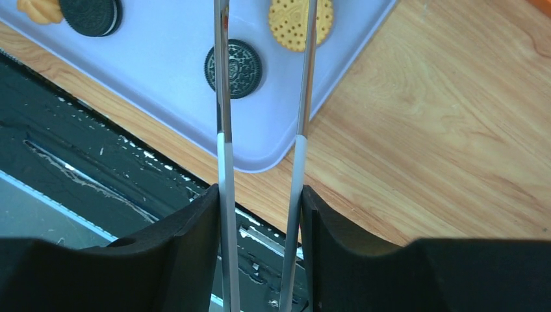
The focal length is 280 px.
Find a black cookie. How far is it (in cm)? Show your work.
Position in the image: (92, 16)
Edges: (65, 18), (121, 18)
Span in pixels = 121 - 65 = 56 px
Physical span ≈ 4.4 cm
Distance from the camera = focal length · physical span / span in pixels = 280 · 4.4 / 56 = 22.0 cm
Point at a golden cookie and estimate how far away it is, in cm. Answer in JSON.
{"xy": [288, 15], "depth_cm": 20.4}
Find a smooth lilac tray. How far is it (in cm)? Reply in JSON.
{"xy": [144, 61], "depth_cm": 24.0}
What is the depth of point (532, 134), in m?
0.222
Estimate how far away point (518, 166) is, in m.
0.232
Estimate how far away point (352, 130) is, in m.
0.240
